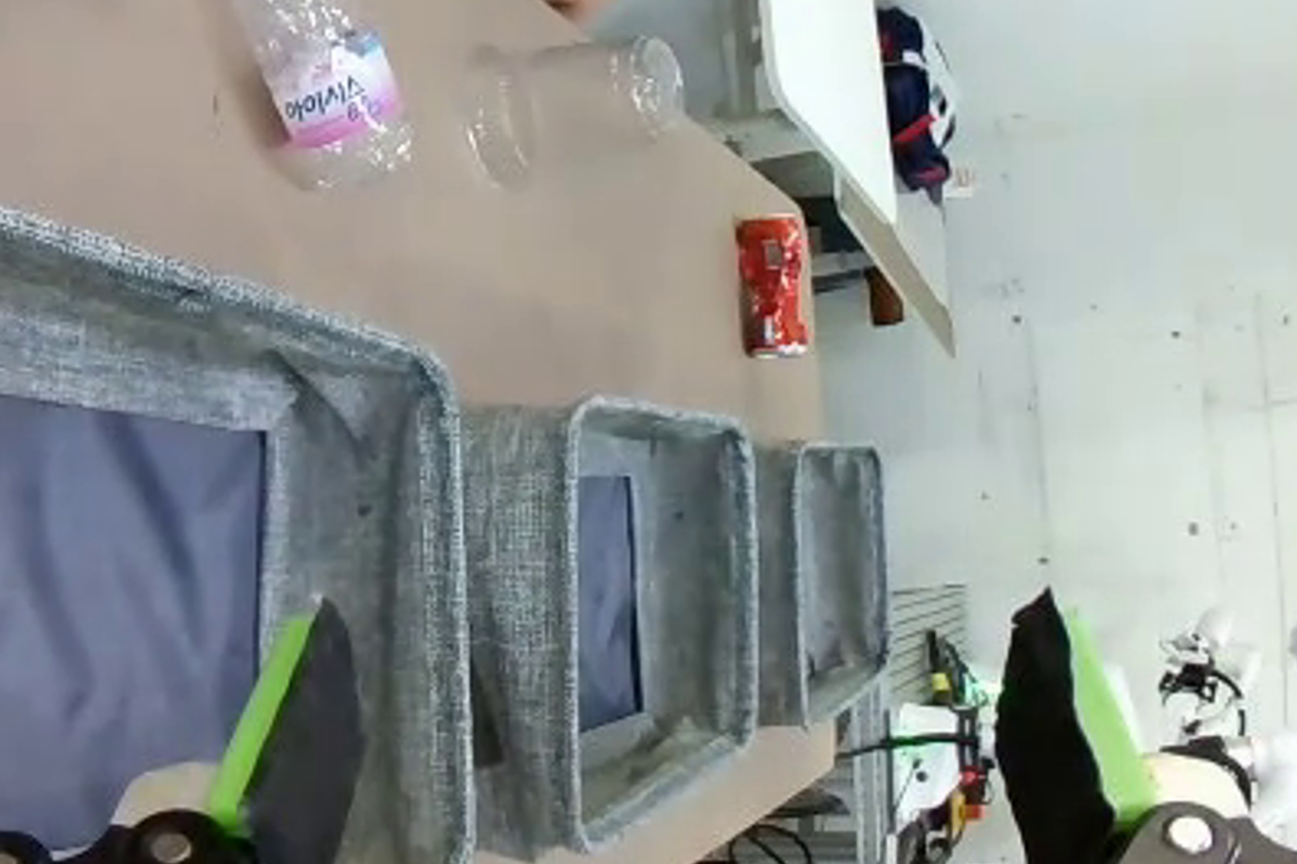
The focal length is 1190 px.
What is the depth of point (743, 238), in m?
1.074
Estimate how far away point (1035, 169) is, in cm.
364.2
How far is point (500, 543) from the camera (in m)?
0.532
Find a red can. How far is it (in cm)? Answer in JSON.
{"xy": [769, 241], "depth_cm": 106.2}
